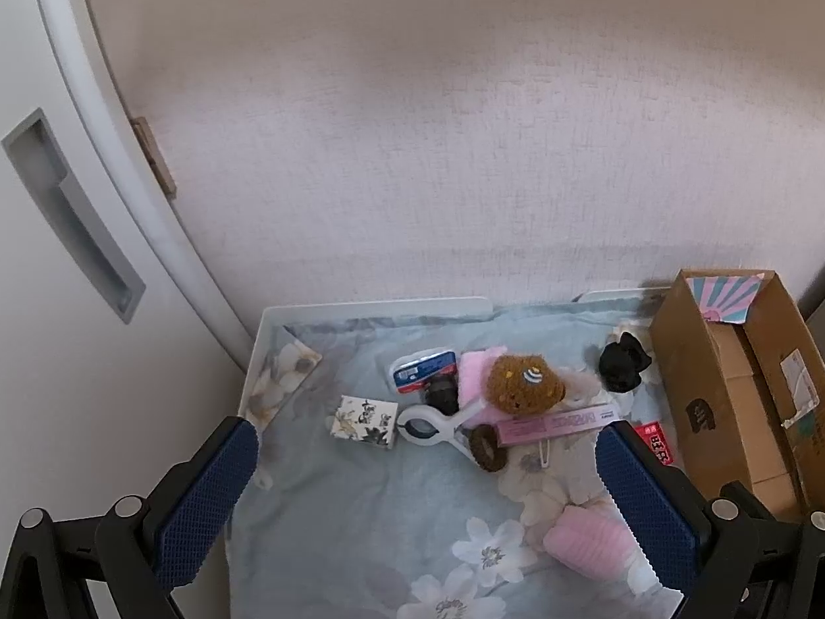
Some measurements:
Query: Given the small flower box located at 365,421, is the brown plush left or right of it in the image?
(A) right
(B) left
Result: A
Query: Horizontal direction for moving the flower cloth located at 428,563 to the long pink box located at 557,423? (left/right)
(A) right
(B) left
Result: A
Query: Going from the white clip located at 428,427 to the long pink box located at 557,423, what are the camera-frame left/right, up/down and forward/back distances?
(A) 13.3 cm left, 0.5 cm up, 2.1 cm back
(B) 13.3 cm right, 0.5 cm up, 2.1 cm back
Result: B
Query: Estimate the width of the brown plush: is it below 4 cm?
(A) No
(B) Yes
Result: A
Query: Horizontal centring check: should the carton located at 751,392 move left or right, with the camera held still?
(A) left
(B) right
Result: A
Query: Against the flower cloth located at 428,563, is the black scrunchie down or up in the picture?
(A) down
(B) up
Result: B
Query: To drag the blue card across to the pink roll, does it go up or down in the image?
(A) down
(B) up
Result: A
Query: Must the black scrunchie go left or right to be in the horizontal centre of the picture?
(A) left
(B) right
Result: A
